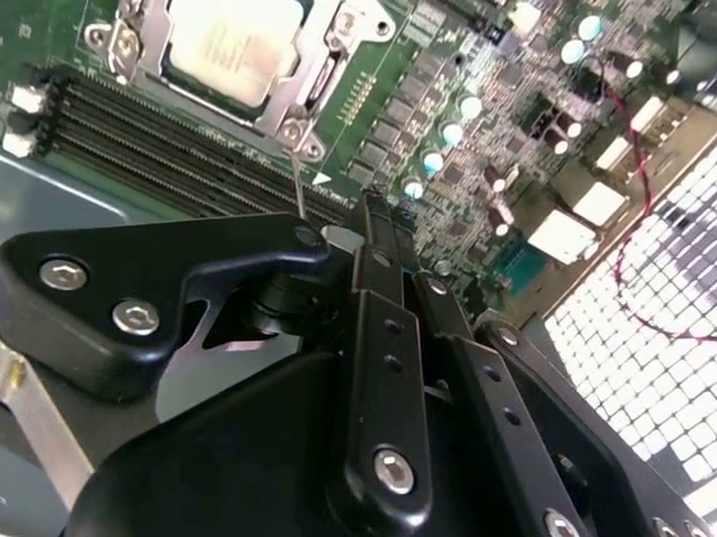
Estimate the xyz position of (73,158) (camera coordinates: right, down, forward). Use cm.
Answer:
(-12.2, -4.7, 21.0)

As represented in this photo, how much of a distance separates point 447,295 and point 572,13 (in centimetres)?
13.2

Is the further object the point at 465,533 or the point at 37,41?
the point at 37,41

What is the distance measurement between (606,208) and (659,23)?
0.231ft

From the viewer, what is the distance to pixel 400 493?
2.40 inches

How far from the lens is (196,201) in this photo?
0.732ft

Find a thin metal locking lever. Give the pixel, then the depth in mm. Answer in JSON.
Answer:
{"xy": [298, 177], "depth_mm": 218}

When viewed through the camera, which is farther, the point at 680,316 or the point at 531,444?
the point at 680,316

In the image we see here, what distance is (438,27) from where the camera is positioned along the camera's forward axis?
188 millimetres

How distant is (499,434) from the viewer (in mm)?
78

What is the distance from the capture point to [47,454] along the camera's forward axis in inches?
2.67

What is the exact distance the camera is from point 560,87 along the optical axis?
200mm

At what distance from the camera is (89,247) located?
0.077 m

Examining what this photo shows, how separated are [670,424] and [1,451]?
18.1cm

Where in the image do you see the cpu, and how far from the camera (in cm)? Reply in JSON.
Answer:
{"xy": [229, 33], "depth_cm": 18.0}

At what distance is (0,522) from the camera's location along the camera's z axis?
10.5 cm

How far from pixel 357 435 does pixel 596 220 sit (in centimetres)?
17.0

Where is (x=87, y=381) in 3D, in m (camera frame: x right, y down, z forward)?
(-0.037, 0.015, 0.067)

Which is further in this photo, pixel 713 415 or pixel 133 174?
pixel 133 174
